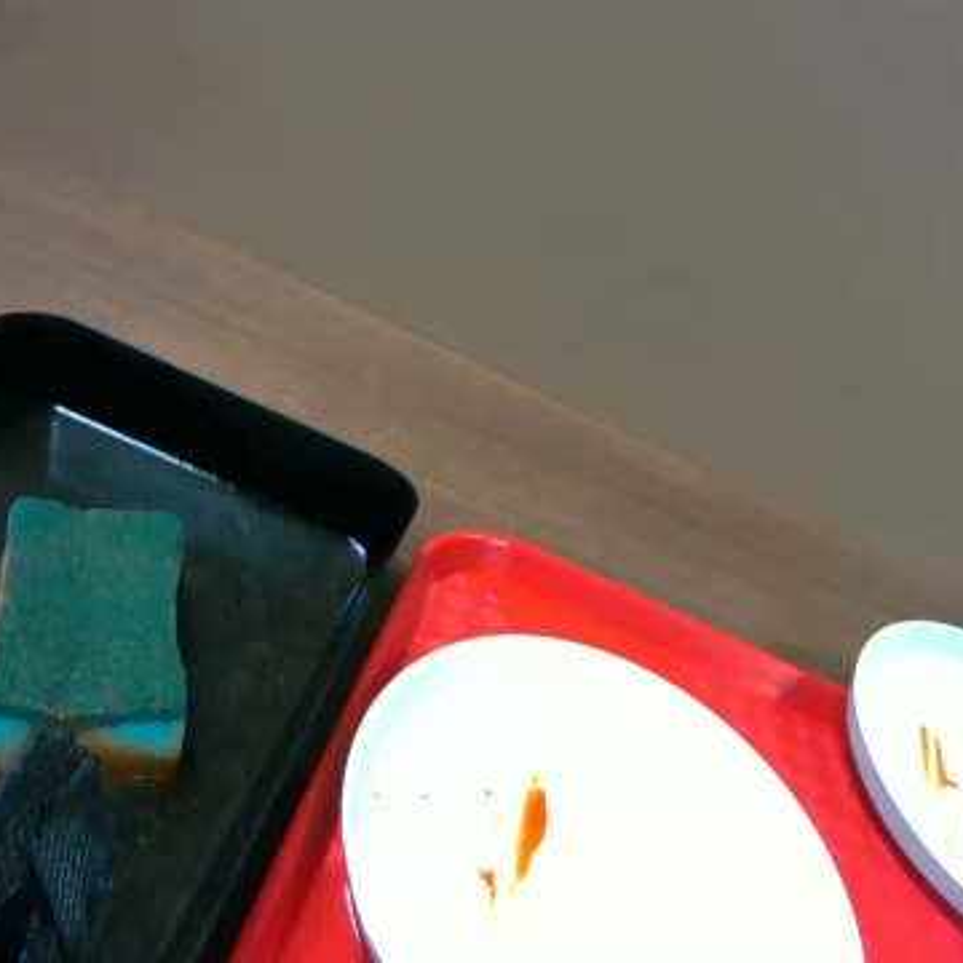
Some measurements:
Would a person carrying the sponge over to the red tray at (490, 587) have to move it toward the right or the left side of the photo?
Right
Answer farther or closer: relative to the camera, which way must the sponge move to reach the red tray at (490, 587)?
Farther
